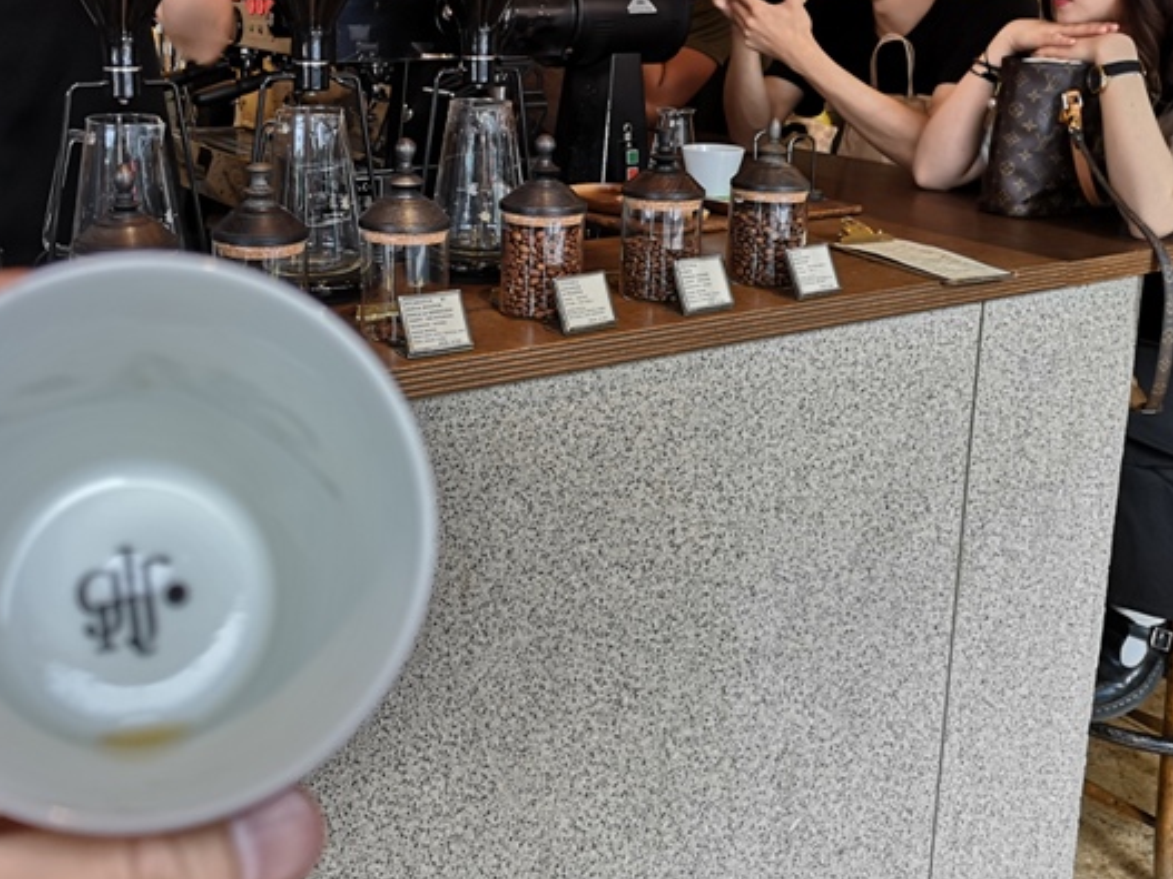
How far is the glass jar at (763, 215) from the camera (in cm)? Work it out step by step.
Endpoints: (774, 121), (764, 289)
Physical size: about 16.9 cm
Size in pixels = sqrt((774 - 764)^2 + (289 - 121)^2) = 168 px
Focal length: about 1390 px
Distance from the camera = focal length * physical size / size in pixels = 1390 * 16.9 / 168 = 139.8 cm
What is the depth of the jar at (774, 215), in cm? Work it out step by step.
Endpoints: (777, 122), (761, 288)
Physical size: about 16.8 cm
Size in pixels = sqrt((777 - 761)^2 + (288 - 122)^2) = 167 px
Distance from the camera = focal length * physical size / size in pixels = 1390 * 16.8 / 167 = 139.8 cm
